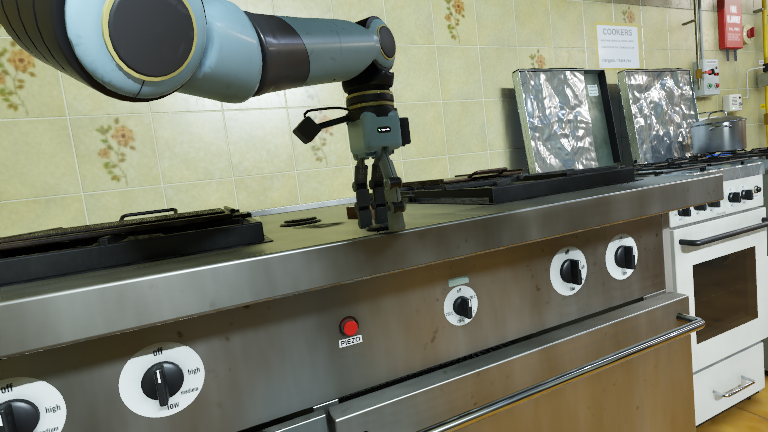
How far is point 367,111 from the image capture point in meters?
0.50

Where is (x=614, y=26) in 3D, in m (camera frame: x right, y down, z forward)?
(1.173, -0.965, 2.056)

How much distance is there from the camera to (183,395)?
20.59 inches

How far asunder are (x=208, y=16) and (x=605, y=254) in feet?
2.67

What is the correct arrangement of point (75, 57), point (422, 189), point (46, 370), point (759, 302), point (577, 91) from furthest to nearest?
point (577, 91), point (759, 302), point (422, 189), point (46, 370), point (75, 57)

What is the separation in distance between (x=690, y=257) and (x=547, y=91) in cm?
85.5

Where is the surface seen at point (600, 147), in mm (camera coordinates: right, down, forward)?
(984, -311, 1836)

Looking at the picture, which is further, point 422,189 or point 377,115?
point 422,189

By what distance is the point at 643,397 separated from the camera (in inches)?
32.24

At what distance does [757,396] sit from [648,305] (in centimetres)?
114.3

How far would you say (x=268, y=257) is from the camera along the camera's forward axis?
462mm

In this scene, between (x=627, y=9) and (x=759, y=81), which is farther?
(x=759, y=81)

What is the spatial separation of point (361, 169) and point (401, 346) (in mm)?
292

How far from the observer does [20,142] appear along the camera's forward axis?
114.6 centimetres

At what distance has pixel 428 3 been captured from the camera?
1.64 metres

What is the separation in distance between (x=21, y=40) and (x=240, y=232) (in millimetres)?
342

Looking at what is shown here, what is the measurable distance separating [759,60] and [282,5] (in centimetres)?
300.1

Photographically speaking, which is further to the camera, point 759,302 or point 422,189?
point 759,302

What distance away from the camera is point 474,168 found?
1.75 metres

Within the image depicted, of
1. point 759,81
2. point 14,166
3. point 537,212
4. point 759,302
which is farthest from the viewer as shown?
point 759,81

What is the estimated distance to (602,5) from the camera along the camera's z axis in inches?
79.55

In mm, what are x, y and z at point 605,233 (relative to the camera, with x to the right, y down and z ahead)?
(449, 35, 819)

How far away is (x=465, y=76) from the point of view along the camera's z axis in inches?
67.69
